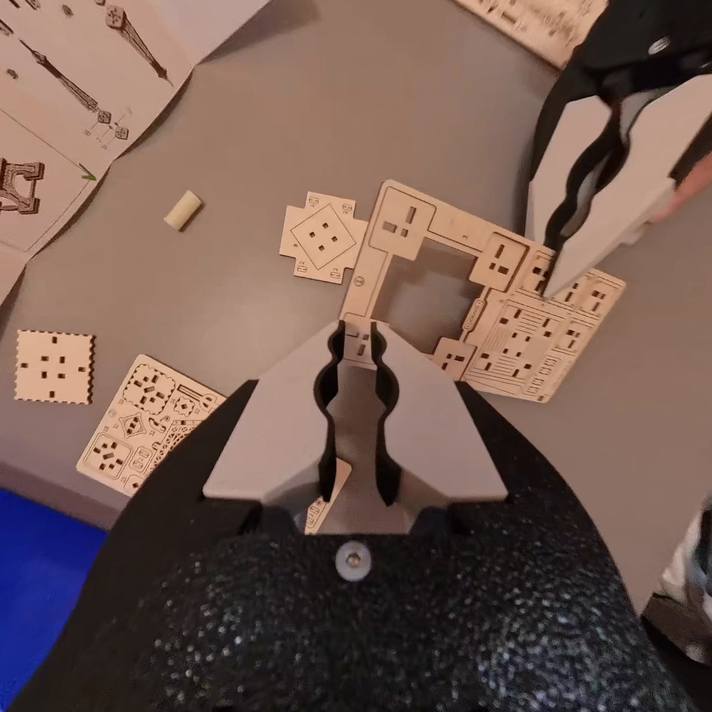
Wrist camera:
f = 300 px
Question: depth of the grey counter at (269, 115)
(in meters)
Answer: Close to 0.20 meters.

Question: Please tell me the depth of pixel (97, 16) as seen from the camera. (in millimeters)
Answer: The depth is 160 millimeters.

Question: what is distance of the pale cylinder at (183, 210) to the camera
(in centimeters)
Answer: Somewhere near 19 centimeters.

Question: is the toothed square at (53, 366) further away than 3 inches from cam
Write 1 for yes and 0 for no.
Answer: 1

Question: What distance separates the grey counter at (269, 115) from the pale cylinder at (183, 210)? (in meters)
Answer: Close to 0.09 meters.

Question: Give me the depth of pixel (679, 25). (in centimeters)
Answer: Roughly 13 centimeters.

